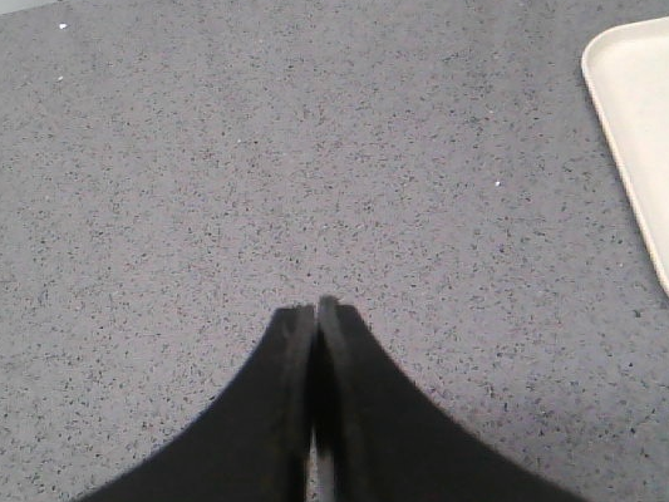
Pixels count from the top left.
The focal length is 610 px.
depth of point (198, 92) relative to point (261, 437), how much more
[cm] Digits only.
41.7
Find the depth of point (565, 92). [cm] Digits only.
41.4
If I'm looking through this camera, how far away is point (660, 73), in cm? Digits only.
40.2
Point (261, 437) from point (565, 92), distance, in cm? Digits only.
39.8
Is point (540, 124) more than 90 cm from where the picture was taken?
No.
